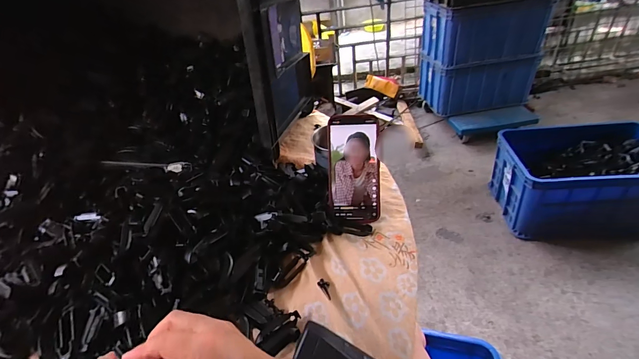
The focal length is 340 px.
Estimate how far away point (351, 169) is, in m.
0.509
